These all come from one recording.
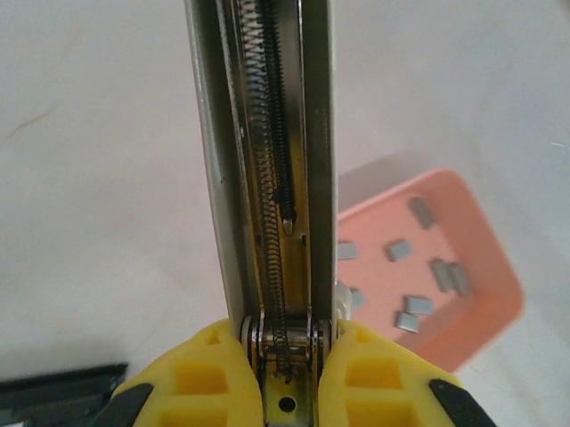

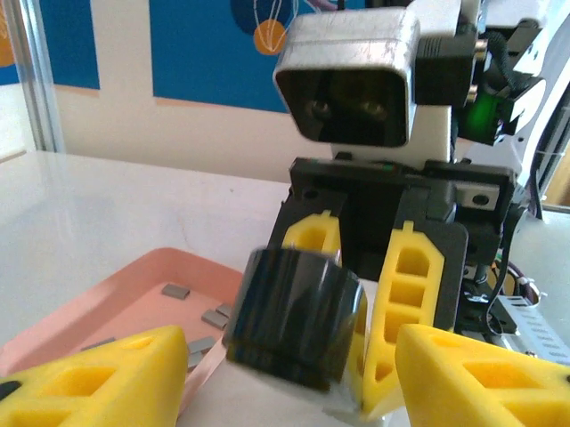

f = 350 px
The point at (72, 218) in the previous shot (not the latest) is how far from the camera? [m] 0.229
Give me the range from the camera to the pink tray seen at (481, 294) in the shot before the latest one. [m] 0.299
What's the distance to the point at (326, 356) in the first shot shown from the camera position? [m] 0.076
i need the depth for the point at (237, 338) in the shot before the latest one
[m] 0.082
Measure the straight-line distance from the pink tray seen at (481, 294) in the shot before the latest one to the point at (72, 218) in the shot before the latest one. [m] 0.323
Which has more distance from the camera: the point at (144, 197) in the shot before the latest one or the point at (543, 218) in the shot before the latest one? point at (543, 218) in the shot before the latest one
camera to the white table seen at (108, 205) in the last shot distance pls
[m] 0.540
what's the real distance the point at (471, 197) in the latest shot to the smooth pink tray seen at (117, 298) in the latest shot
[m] 0.311
